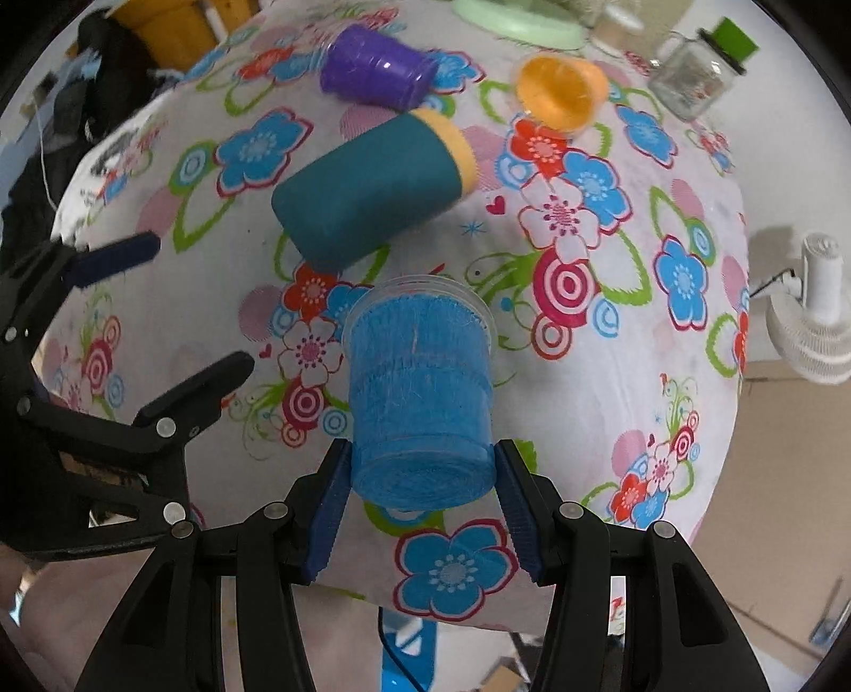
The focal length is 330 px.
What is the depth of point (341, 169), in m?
0.147
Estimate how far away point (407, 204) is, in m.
0.162
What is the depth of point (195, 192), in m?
0.195
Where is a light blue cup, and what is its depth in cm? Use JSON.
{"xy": [420, 394], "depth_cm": 10.9}
